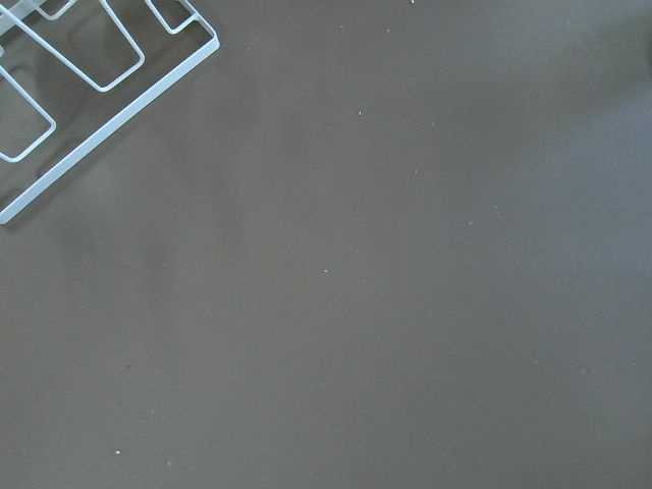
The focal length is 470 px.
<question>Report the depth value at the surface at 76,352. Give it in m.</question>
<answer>0.368 metres.</answer>
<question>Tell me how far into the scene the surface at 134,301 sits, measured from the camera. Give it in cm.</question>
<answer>37.5 centimetres.</answer>
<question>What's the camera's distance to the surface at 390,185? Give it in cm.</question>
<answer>39.2 centimetres.</answer>
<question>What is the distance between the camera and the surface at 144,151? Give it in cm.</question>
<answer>39.1 centimetres.</answer>
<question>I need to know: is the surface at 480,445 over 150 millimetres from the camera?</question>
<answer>Yes.</answer>
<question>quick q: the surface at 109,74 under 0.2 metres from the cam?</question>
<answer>No.</answer>
